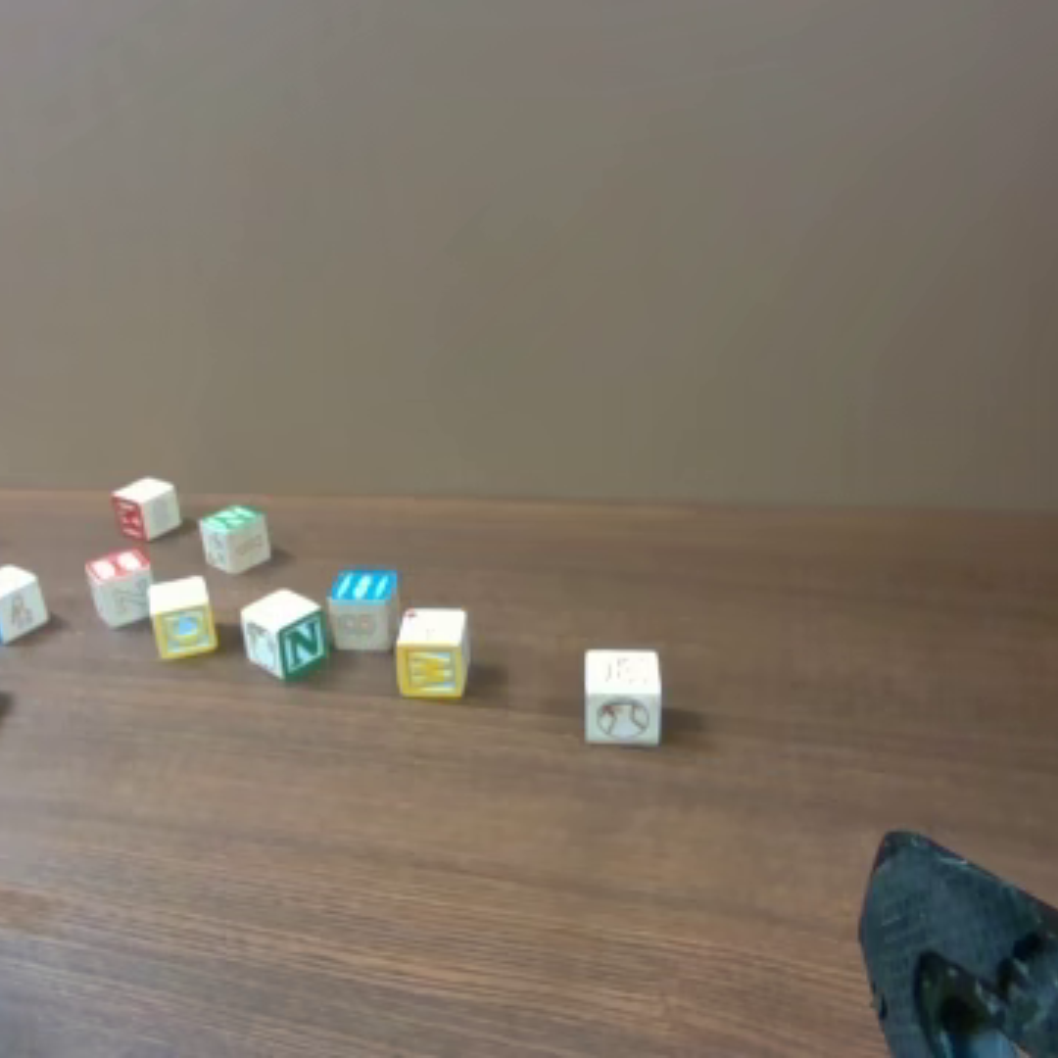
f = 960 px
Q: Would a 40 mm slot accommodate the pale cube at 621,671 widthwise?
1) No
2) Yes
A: 2
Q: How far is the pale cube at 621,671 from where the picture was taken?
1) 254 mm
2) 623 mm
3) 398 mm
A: 3
